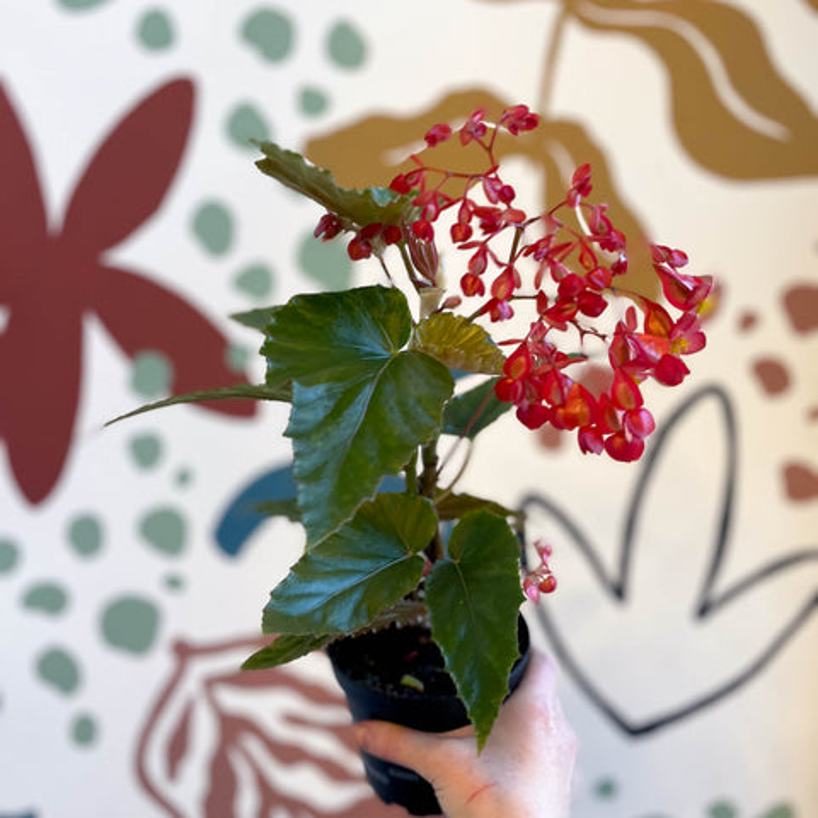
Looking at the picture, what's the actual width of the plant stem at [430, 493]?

0.007 m

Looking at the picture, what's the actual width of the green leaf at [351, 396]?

0.084 m

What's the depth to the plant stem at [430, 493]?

0.698 m

